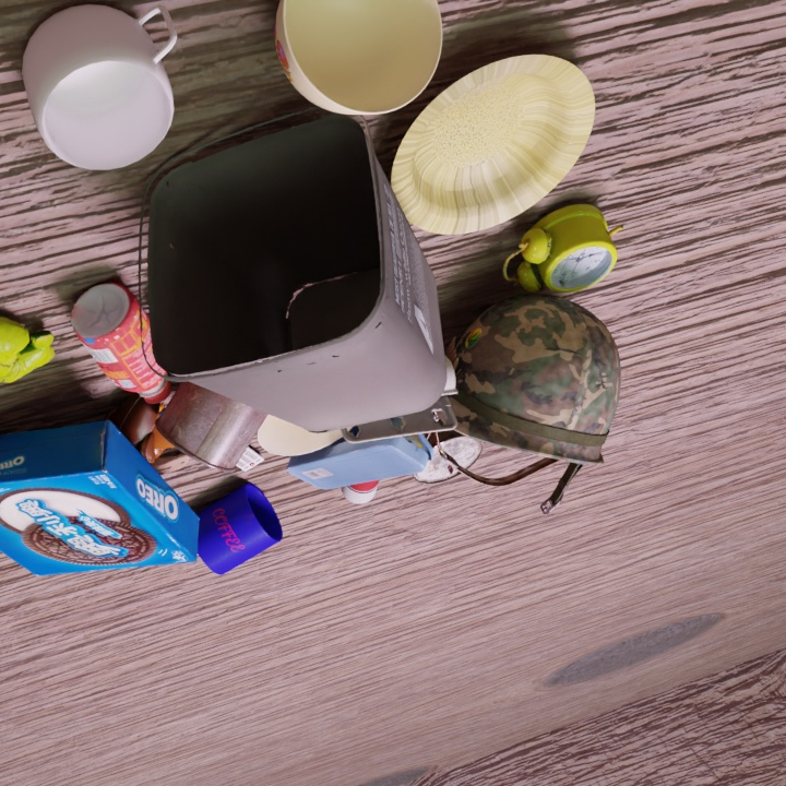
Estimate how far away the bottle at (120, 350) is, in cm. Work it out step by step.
Edges: (98, 283), (153, 404)
Physical size ≈ 12.0 cm
Size in the image = √((153 - 98)² + (404 - 283)²) = 133 px
Focal length ≈ 1000 px
Depth = focal length · physical size / size in the image = 1000 · 12.0 / 133 = 90.2 cm
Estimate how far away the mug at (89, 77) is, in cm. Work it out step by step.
Edges: (98, 4), (98, 171)
Physical size ≈ 11.2 cm
Size in the image = 171 - 4 = 167 px
Depth = focal length · physical size / size in the image = 1000 · 11.2 / 167 = 67.1 cm
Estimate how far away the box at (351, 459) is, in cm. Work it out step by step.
Edges: (289, 472), (431, 447)
Physical size ≈ 15.8 cm
Size in the image = √((431 - 289)² + (472 - 447)²) = 144 px
Depth = focal length · physical size / size in the image = 1000 · 15.8 / 144 = 109.7 cm
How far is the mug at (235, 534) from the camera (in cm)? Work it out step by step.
Edges: (198, 553), (273, 508)
Physical size ≈ 10.6 cm
Size in the image = √((273 - 198)² + (553 - 508)²) = 87 px
Depth = focal length · physical size / size in the image = 1000 · 10.6 / 87 = 121.8 cm
